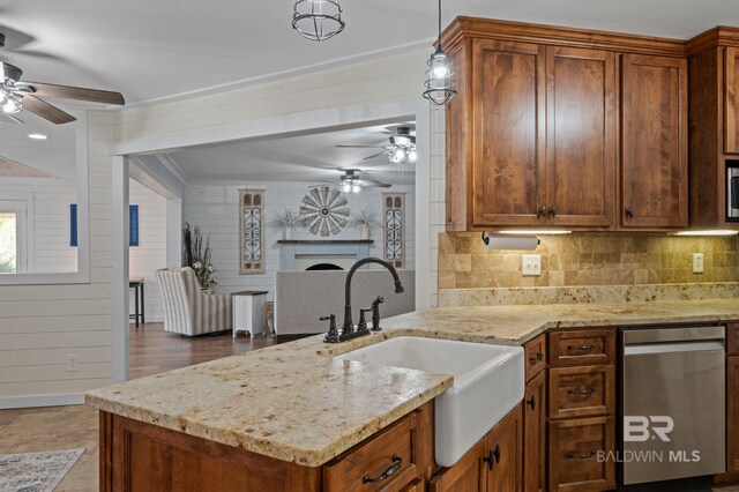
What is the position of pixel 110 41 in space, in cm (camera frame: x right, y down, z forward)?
(-151, -119, 280)

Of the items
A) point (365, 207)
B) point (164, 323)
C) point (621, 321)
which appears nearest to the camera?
point (621, 321)

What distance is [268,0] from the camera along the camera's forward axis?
92.7 inches

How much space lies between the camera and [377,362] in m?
1.91

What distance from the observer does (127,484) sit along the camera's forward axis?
3.71 feet

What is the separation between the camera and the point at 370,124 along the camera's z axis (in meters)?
3.13

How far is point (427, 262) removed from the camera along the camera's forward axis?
284cm

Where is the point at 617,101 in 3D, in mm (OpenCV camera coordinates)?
(1389, -813, 2695)

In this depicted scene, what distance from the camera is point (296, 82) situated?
3.33 m

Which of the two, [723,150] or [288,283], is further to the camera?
[288,283]

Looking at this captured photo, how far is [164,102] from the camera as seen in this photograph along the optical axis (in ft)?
12.7

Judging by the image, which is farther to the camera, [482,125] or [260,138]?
[260,138]

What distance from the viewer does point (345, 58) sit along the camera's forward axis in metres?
3.02

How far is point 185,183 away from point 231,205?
828mm

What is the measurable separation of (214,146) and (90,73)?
36.9 inches

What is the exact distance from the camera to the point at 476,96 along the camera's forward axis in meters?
2.53

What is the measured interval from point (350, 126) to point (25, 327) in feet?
10.4

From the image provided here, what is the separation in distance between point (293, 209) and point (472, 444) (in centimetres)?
747

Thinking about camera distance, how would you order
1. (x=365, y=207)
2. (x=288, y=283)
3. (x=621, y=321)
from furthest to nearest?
(x=365, y=207), (x=288, y=283), (x=621, y=321)

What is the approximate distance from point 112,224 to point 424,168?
2.82m

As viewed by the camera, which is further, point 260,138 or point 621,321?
point 260,138

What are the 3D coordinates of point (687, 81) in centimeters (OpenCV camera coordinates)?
(185, -96, 280)

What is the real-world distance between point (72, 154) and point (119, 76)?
10.3 ft
